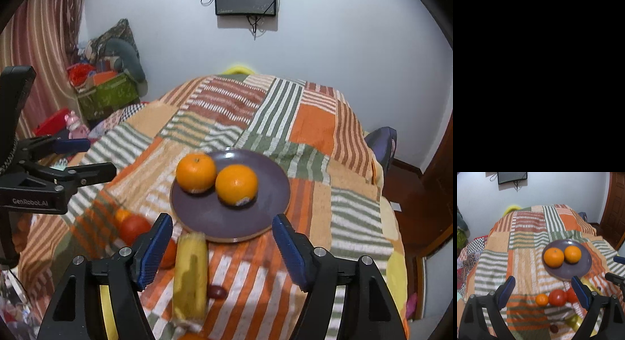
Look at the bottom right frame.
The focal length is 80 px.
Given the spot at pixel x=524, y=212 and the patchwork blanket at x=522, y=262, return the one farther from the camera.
spot at pixel x=524, y=212
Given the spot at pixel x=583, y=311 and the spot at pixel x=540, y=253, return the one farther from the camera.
spot at pixel x=540, y=253
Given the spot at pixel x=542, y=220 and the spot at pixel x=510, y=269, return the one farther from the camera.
spot at pixel x=542, y=220
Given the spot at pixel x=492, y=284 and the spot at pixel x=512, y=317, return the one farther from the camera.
spot at pixel x=492, y=284
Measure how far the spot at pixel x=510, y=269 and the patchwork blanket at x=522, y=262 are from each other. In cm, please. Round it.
5
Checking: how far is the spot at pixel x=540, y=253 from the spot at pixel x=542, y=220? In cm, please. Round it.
26
